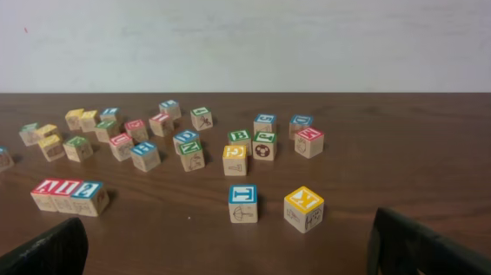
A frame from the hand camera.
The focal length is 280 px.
Robot self-check: advance 340 mm in gripper direction; still short of the yellow block @ (303, 199)? Reply YES or NO. -> NO
Should the end effector go left or right so it's aligned with the yellow block @ (303, 199)? -> right
